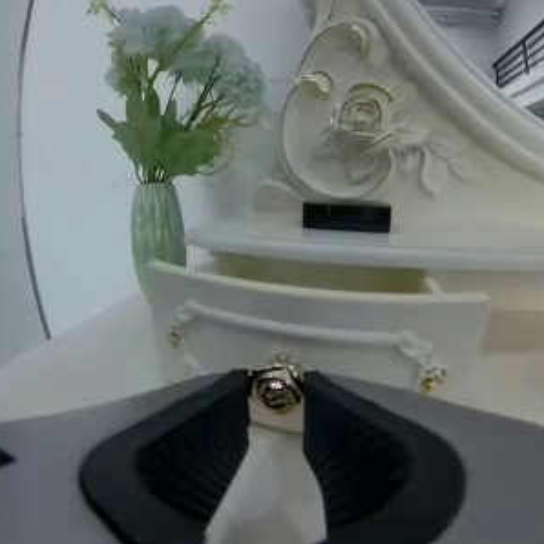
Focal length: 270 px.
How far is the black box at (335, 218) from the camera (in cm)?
19.2
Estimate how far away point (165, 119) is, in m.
0.228
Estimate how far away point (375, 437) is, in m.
0.064
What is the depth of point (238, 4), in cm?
29.1
